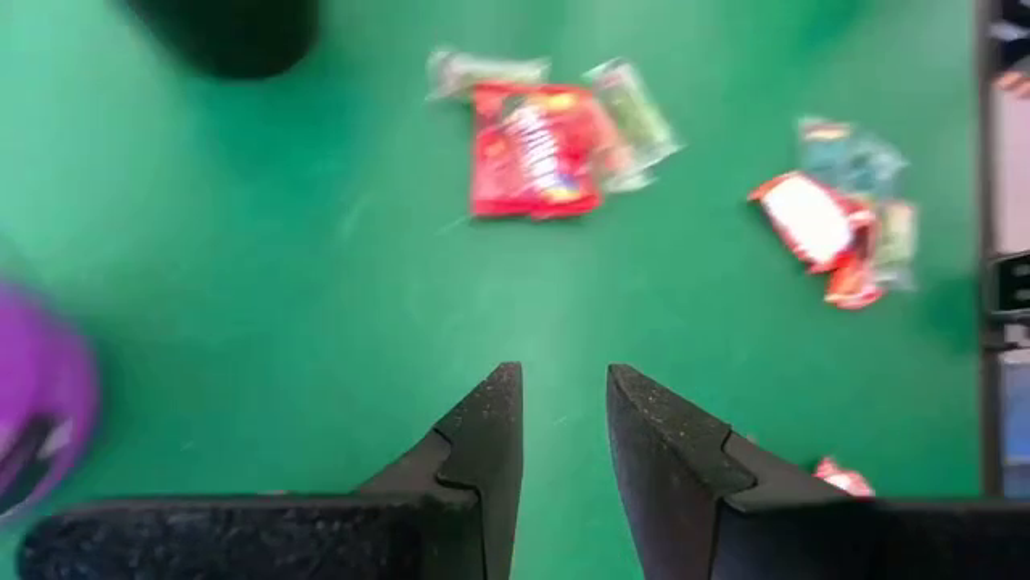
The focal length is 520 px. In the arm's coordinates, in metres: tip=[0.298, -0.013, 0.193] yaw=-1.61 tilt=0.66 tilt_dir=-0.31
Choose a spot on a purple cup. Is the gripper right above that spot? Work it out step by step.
Purple cup: at (49, 389)
Going straight down, the gripper lands at: (468, 422)
Gap right in the picture ≈ -0.176 m
Gap up in the picture ≈ 0.008 m
Picture right, in the arm's axes = (cos(yaw), sin(yaw)) = (cos(-1.61), sin(-1.61)) = (-0.039, -0.999)
Picture up, in the arm's axes = (-sin(yaw), cos(yaw)) = (0.999, -0.039)
Move = gap right * picture right + gap up * picture up = -0.176 * (-0.039, -0.999) + 0.008 * (0.999, -0.039) = (0.015, 0.176) m
Target = tip + move = (0.298, -0.013) + (0.015, 0.176) = (0.313, 0.163) m
Distance to move = sqrt(0.015^2 + 0.176^2) = 0.177 m
Lined up (within 0.02 m)? 0.177 >= 0.02, so no
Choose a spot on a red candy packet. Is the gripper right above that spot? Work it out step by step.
Red candy packet: at (535, 144)
Going straight down, the gripper lands at: (468, 422)
Gap right in the picture ≈ 0.035 m
Gap up in the picture ≈ 0.166 m
Picture right, in the arm's axes = (cos(yaw), sin(yaw)) = (cos(-1.61), sin(-1.61)) = (-0.039, -0.999)
Picture up, in the arm's axes = (-sin(yaw), cos(yaw)) = (0.999, -0.039)
Move = gap right * picture right + gap up * picture up = 0.035 * (-0.039, -0.999) + 0.166 * (0.999, -0.039) = (0.164, -0.041) m
Target = tip + move = (0.298, -0.013) + (0.164, -0.041) = (0.462, -0.054) m
Distance to move = sqrt(0.164^2 + (-0.041)^2) = 0.169 m
Lined up (within 0.02 m)? 0.169 >= 0.02, so no
